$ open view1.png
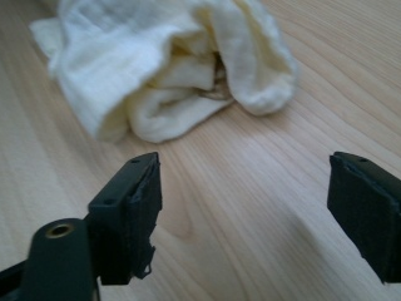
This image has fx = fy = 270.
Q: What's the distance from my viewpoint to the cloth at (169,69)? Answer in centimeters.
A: ~13.6 cm
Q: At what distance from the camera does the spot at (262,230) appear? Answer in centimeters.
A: ~11.7 cm
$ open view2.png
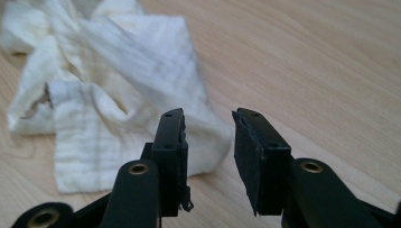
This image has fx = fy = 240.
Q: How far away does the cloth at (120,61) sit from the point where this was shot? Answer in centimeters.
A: ~12.5 cm
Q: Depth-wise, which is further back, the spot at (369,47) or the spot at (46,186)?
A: The spot at (369,47)
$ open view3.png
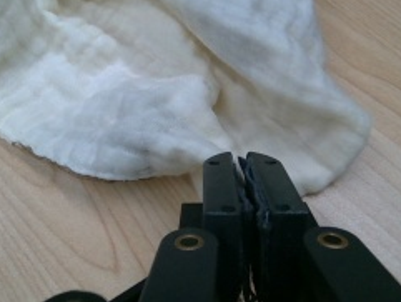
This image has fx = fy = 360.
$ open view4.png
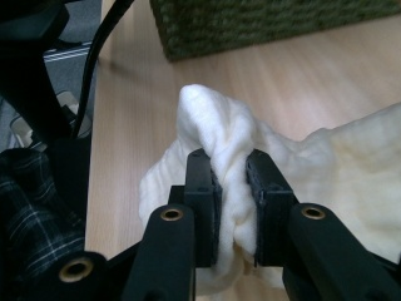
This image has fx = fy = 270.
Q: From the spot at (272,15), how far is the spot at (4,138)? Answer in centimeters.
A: ~122.6 cm
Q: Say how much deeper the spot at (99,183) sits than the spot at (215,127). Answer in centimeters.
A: ~11.9 cm
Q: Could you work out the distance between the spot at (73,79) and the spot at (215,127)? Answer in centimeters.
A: ~130.3 cm
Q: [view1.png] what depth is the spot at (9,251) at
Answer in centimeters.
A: ~12.7 cm
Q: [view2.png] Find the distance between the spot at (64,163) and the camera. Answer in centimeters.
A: ~14.8 cm
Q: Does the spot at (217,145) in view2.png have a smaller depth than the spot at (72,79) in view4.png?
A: Yes
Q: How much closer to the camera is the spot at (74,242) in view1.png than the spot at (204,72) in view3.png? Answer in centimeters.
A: 6.2 cm
